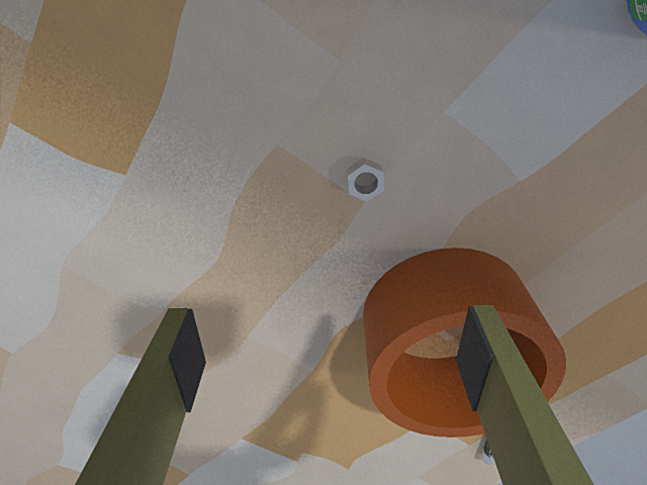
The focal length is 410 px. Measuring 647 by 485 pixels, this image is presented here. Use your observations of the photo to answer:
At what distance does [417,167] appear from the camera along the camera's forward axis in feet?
0.622

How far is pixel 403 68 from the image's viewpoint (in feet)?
0.546

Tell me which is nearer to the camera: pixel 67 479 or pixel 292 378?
pixel 292 378

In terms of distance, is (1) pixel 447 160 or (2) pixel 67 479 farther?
(2) pixel 67 479

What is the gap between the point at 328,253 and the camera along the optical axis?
0.217m

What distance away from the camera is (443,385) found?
0.242 metres

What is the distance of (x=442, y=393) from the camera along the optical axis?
23.7cm

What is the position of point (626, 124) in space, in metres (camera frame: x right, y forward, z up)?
(0.132, 0.177, 0.051)

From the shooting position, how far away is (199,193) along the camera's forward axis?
0.199 metres

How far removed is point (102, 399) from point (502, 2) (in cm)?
33.0

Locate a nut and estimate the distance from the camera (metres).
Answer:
[369,189], 0.191 metres

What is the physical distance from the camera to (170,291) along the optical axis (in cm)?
23.3

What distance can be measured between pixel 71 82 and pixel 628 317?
1.024ft

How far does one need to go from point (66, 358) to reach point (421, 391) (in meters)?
0.226

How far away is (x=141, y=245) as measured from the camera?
0.709ft

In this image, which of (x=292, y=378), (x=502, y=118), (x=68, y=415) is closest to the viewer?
(x=502, y=118)

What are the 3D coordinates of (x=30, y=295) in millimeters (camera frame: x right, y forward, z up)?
(-170, 237, -31)
